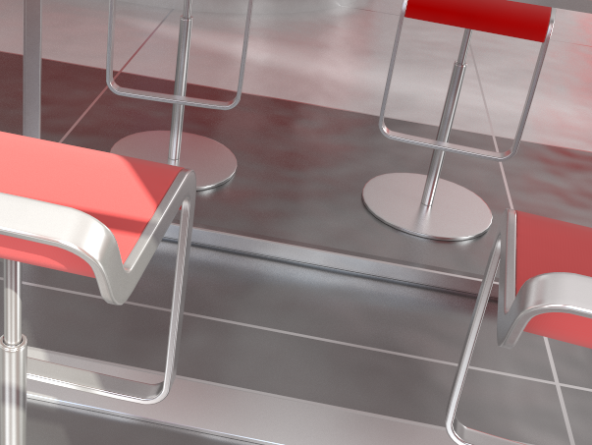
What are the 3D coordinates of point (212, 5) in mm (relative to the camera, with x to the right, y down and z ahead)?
(-417, -1085, 4286)

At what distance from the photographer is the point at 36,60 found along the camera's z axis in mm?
2193

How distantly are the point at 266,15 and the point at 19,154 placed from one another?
339 centimetres

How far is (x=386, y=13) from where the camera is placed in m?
4.73

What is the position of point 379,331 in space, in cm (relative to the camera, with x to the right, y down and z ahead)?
(21, 27, 220)

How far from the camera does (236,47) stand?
12.8ft

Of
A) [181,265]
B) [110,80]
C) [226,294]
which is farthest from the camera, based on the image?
[110,80]

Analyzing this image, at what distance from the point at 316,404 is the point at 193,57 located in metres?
2.20

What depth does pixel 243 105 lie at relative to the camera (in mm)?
3323

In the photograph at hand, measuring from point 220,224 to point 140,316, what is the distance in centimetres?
51

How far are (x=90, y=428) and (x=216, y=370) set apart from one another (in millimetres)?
326

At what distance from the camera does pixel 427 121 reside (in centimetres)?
345

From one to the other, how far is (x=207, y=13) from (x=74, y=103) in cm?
137

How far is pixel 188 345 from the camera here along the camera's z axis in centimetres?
204

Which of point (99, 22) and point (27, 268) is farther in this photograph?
point (99, 22)

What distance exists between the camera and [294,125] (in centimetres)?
323

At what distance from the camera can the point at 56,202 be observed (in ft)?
3.48

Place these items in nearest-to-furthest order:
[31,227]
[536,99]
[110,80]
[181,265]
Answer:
[31,227] < [181,265] < [110,80] < [536,99]

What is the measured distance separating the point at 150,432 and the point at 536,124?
236 centimetres

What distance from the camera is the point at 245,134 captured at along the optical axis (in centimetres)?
310

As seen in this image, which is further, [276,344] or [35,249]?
[276,344]

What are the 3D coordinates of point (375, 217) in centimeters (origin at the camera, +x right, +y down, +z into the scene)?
(24, -2, 270)
